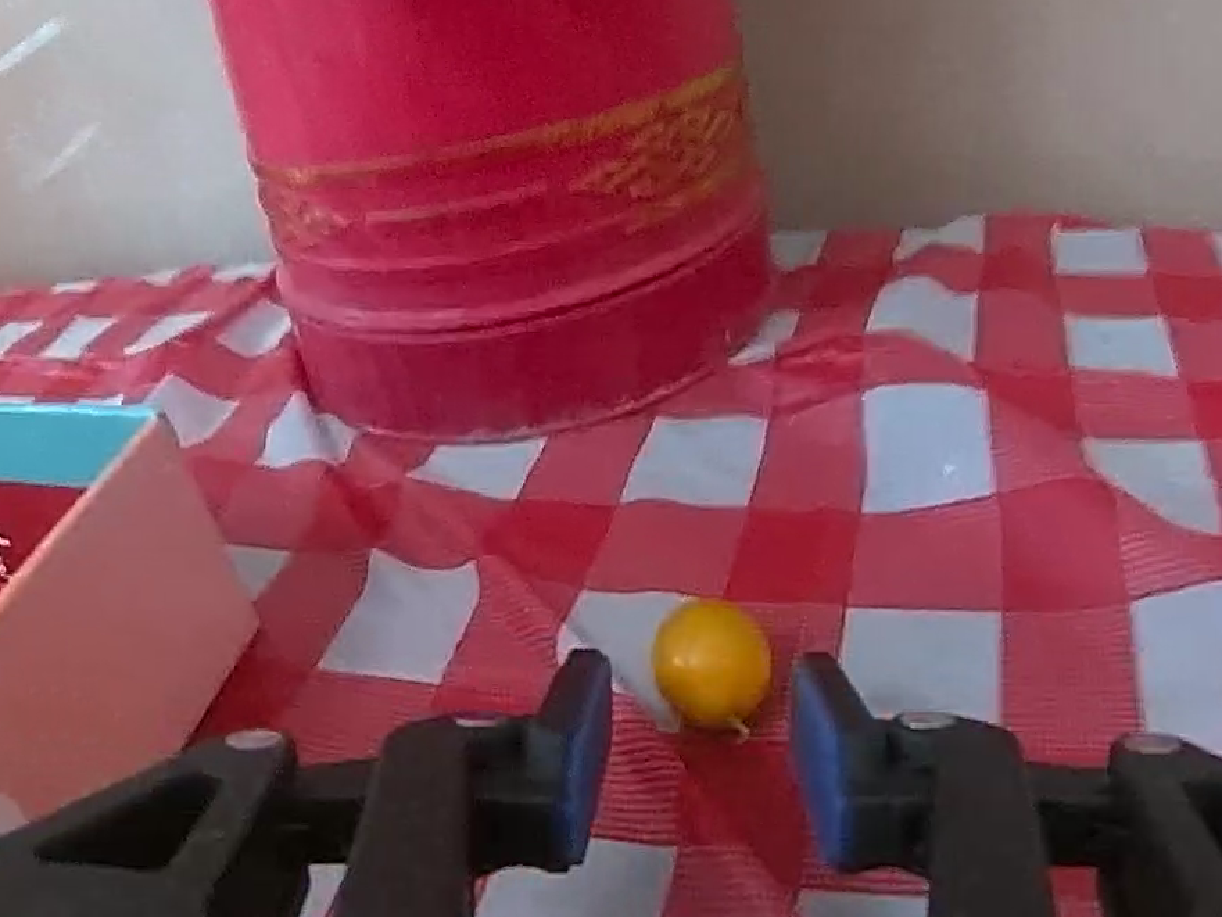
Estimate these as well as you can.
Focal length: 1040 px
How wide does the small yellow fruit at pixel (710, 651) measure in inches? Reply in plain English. The breadth of the small yellow fruit at pixel (710, 651) is about 0.8in.
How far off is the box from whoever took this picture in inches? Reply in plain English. Seen from the camera, the box lies at a depth of 5.9in.
